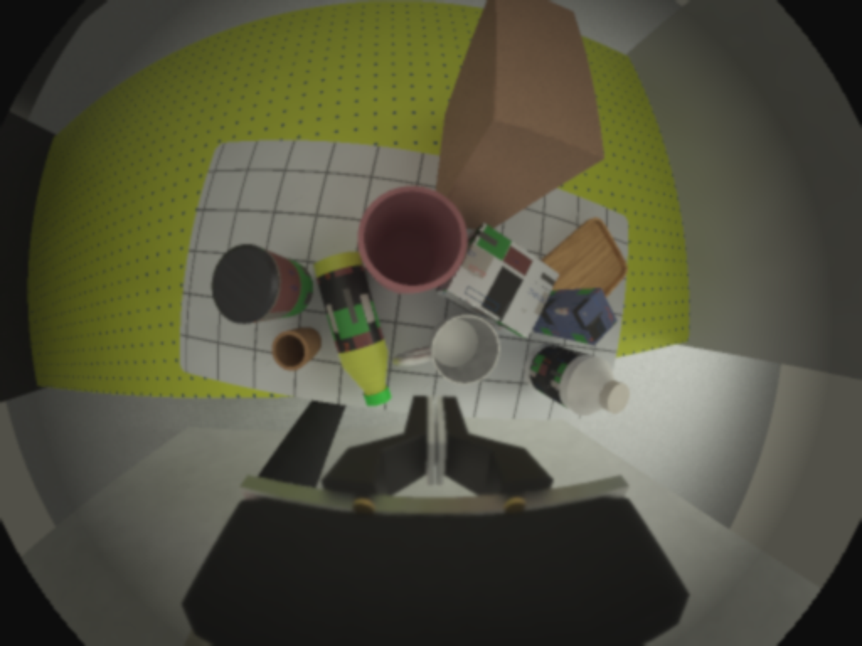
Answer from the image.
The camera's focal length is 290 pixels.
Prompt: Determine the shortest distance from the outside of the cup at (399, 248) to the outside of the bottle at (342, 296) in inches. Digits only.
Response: 0.2

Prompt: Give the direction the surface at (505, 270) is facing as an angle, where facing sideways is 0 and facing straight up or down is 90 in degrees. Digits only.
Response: 90

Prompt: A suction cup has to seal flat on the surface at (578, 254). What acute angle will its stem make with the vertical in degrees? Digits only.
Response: 0

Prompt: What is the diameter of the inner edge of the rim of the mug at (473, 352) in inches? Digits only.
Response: 2.7

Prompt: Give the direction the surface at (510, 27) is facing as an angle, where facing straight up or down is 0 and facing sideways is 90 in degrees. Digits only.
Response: 0

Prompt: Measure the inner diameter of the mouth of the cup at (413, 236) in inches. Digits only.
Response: 2.9

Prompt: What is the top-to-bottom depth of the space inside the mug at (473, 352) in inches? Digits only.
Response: 2.2

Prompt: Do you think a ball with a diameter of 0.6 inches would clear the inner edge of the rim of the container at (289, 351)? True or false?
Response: True.

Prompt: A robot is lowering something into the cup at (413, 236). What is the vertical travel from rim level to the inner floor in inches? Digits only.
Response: 4.8

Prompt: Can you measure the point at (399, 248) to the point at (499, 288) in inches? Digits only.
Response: 5.0

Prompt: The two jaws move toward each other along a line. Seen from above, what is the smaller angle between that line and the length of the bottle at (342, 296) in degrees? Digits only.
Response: 73

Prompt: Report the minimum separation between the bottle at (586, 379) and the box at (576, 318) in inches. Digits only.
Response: 0.8

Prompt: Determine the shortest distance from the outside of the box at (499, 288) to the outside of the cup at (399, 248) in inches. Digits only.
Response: 0.3

